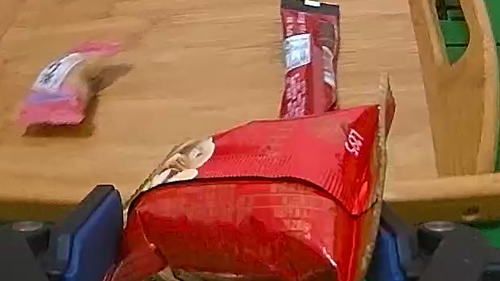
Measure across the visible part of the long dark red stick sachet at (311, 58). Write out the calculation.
Actual size ~ 3.0 cm
Edges: (282, 58), (339, 58)
Apparent size = 339 - 282 = 57 px
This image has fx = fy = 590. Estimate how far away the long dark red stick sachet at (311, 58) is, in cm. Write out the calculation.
Distance = focal length * actual size / apparent size = 590 * 3.0 / 57 = 31.1 cm
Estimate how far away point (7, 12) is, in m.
0.44
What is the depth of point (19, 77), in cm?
37.7
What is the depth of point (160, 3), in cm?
41.7
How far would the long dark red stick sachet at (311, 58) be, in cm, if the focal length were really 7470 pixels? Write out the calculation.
Distance = focal length * actual size / apparent size = 7470 * 3.0 / 57 = 393.2 cm
